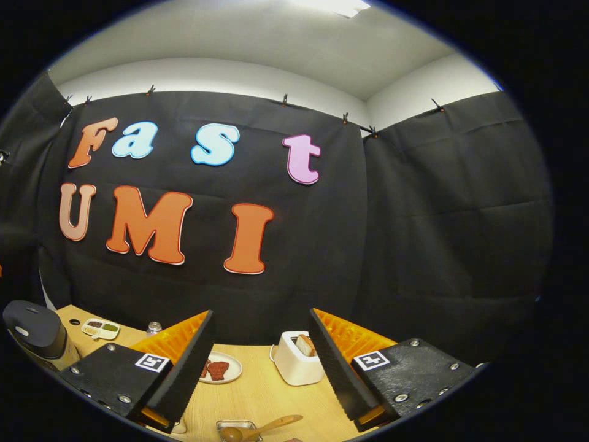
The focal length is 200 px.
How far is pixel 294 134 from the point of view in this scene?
0.95 m

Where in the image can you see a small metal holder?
[232,423]

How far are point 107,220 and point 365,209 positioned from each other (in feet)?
4.29

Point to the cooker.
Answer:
(33, 326)

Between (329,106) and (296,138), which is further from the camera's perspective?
(329,106)

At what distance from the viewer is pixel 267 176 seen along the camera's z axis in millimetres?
862

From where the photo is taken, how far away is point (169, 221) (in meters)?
0.68

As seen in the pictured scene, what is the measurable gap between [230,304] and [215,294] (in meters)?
0.08

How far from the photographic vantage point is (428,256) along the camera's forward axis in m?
0.66

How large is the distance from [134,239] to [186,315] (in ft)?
1.42

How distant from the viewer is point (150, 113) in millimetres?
670

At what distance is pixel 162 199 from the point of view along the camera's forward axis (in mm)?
670

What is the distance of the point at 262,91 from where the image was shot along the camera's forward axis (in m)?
1.41

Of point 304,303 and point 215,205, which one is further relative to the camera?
point 304,303

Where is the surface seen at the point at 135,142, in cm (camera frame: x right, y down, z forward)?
(-72.5, -44.2, 63.9)

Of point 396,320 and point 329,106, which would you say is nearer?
point 396,320

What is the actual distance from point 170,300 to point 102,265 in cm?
38.0

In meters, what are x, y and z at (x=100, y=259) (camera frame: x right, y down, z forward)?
(-0.844, 0.198, 0.541)

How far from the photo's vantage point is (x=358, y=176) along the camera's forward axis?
1.09 meters

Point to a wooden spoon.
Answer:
[261, 427]
